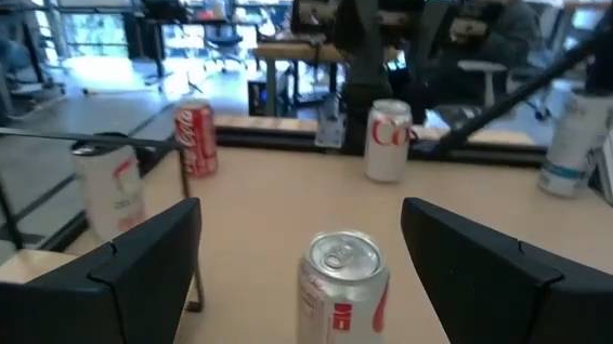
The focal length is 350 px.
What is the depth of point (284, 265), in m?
0.41
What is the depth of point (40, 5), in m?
3.60
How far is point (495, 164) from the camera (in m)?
0.62
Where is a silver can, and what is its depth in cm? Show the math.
Pixel: (583, 128)
Edge pixels: (557, 195), (595, 96)
Size in pixels = sqrt((595 - 557)^2 + (195 - 96)^2) = 106 px
True size ≈ 15.1 cm
Distance = focal length * true size / size in pixels = 350 * 15.1 / 106 = 49.9 cm
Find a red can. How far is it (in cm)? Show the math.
Pixel: (195, 129)
Edge pixels: (191, 99), (199, 176)
Size in pixels = sqrt((199 - 191)^2 + (176 - 99)^2) = 77 px
True size ≈ 12.9 cm
Distance = focal length * true size / size in pixels = 350 * 12.9 / 77 = 58.6 cm
